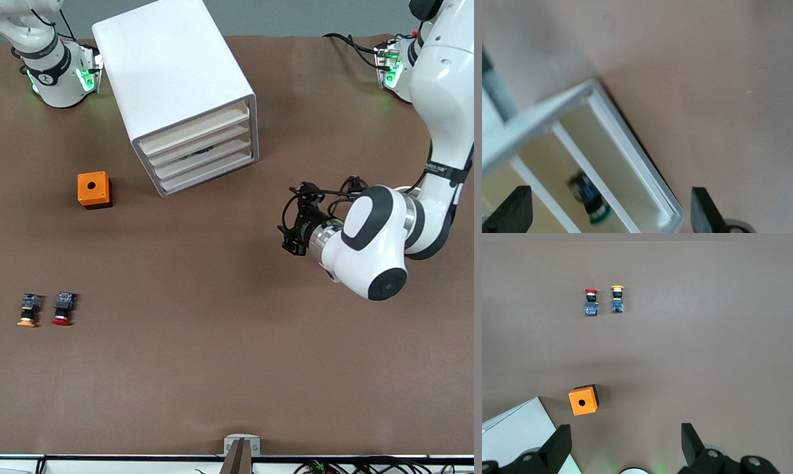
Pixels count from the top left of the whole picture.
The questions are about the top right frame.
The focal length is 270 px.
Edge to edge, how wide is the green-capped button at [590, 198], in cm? 3.1 cm.
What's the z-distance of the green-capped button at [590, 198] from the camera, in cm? 40.3 cm.
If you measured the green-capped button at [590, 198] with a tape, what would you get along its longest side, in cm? 7.9 cm.
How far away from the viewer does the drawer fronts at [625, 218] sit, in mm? 405 mm.
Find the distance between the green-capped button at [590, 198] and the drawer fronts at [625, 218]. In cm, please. 6.1 cm.
